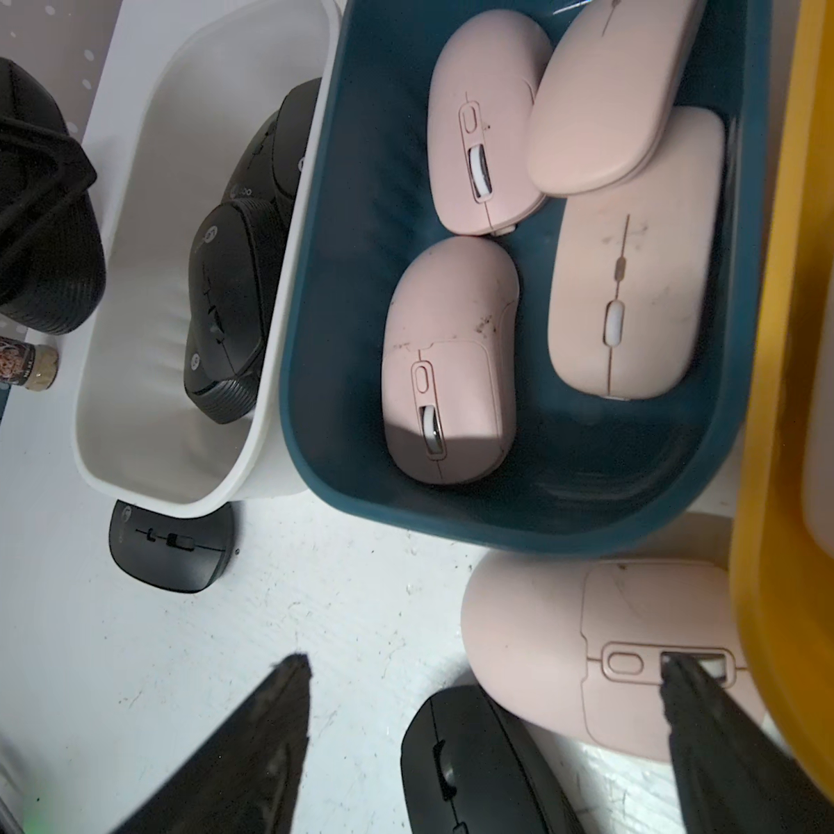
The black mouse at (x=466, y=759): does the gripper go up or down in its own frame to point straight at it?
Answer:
Down.
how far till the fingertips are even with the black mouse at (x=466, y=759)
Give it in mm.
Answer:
Roughly 38 mm.
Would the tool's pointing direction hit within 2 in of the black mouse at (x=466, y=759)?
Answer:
no
